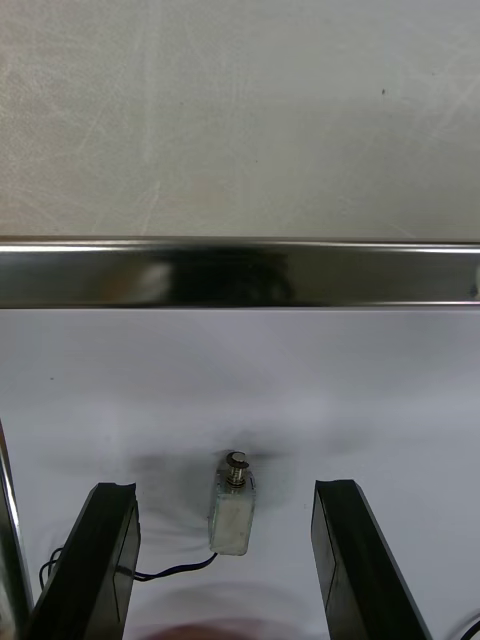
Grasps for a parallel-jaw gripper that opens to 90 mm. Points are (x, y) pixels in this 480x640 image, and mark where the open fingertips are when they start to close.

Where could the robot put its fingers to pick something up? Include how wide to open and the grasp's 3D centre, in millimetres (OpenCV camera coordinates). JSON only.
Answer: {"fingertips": [[173, 494], [288, 499]], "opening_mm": 34, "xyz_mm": [1, 55, 115]}

